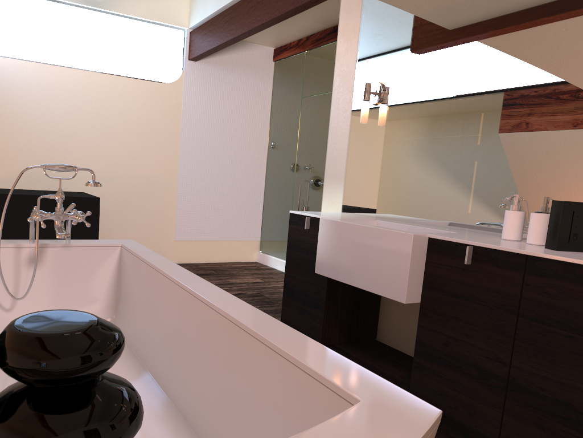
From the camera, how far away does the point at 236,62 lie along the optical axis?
5.68 metres

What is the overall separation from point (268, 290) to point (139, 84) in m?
2.52

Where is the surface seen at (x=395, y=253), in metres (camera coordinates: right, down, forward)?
(0.40, 0.06, 1.95)

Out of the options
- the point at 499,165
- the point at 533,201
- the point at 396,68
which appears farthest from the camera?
the point at 396,68

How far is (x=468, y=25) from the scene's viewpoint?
7.31 ft

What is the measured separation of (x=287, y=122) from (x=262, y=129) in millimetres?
444

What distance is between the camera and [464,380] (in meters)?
1.78

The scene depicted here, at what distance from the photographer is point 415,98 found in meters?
2.48

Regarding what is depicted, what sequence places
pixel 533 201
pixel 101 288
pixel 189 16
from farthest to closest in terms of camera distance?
pixel 189 16 → pixel 101 288 → pixel 533 201

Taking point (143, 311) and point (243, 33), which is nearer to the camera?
point (143, 311)

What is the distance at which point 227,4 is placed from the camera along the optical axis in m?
4.56

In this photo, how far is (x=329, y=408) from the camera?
0.93 meters

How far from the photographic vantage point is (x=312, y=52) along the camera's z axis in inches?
206

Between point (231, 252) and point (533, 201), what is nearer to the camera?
point (533, 201)

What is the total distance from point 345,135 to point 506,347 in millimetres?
1700

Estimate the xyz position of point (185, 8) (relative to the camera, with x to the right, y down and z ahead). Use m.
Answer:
(-1.12, -2.43, 5.34)

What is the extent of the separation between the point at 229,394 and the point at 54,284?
52.6 inches

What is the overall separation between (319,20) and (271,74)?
48.1 inches

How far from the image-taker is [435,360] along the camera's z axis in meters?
1.89

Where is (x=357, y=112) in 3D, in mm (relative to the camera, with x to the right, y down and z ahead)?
(374, -723, 2873)

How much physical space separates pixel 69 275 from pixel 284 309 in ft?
3.72

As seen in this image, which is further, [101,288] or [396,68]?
[396,68]

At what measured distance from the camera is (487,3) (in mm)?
2154
